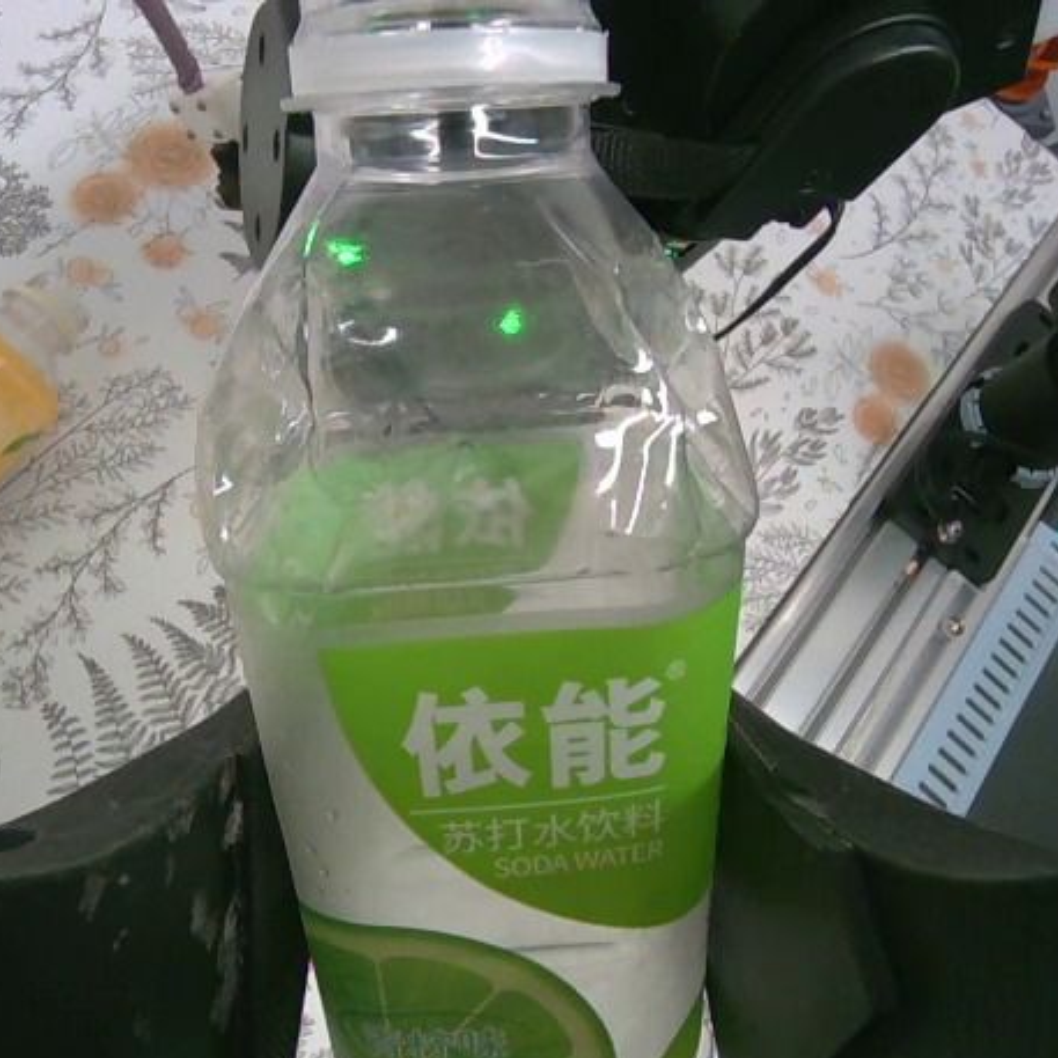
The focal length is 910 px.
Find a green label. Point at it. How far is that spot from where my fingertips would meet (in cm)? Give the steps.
Where the fingertips would meet: at (501, 672), depth ~ 14.9 cm
Green label: at (552, 758), depth ~ 9.0 cm
Forward = object depth - fingertip depth = 9.0 - 14.9 = -5.9 cm
Right of the fingertips ~ 0.5 cm
Down from the fingertips ~ 0.1 cm
Total distance = sqrt(forward**2 + right**2 + down**2) = sqrt((-5.9)**2 + 0.5**2 + 0.1**2) = 5.9 cm
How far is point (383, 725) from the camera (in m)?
0.089
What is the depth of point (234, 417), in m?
0.089
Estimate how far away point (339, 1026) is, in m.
0.111
